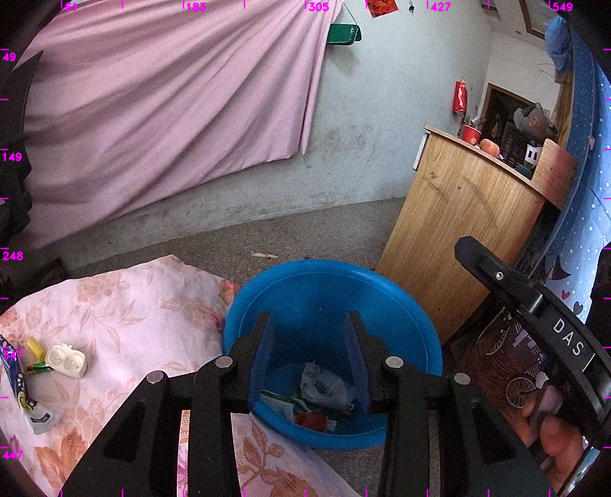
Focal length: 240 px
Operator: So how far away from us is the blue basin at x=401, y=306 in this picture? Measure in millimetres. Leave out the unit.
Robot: 328
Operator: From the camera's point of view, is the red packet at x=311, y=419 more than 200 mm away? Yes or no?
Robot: Yes.
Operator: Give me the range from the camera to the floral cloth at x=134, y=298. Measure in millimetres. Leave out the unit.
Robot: 200
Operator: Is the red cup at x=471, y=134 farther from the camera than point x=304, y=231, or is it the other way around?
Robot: point x=304, y=231
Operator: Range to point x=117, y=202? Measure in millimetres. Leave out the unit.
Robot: 679
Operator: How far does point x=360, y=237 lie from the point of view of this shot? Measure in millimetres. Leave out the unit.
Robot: 1404
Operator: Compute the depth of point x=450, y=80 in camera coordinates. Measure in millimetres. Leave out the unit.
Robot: 1546
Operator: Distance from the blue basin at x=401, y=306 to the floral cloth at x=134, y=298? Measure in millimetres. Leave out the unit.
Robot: 354
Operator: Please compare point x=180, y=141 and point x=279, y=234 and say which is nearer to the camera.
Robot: point x=180, y=141
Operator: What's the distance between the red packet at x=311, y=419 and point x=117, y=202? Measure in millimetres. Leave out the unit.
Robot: 965
